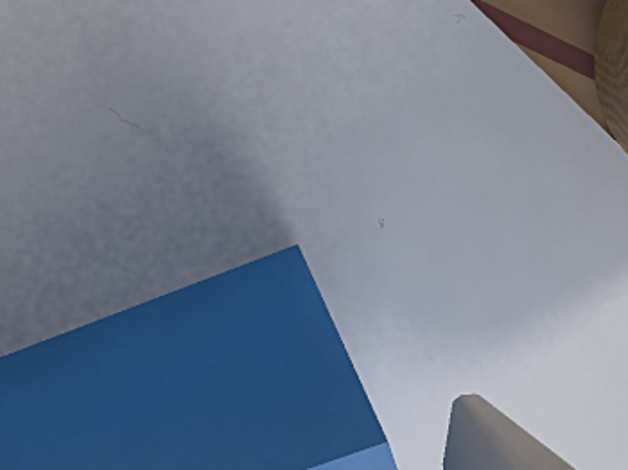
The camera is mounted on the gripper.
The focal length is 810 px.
Q1. Move the end effector until it points at pixel [178, 217] — how far in each direction, sideways and vertical?
A1. 1.1 centimeters right and 1.0 centimeters up should do it.

Q2. Along the line the hand is pointing, how far ahead of the fingertips does pixel [178, 217] lie?
A2. 5.8 centimeters ahead.

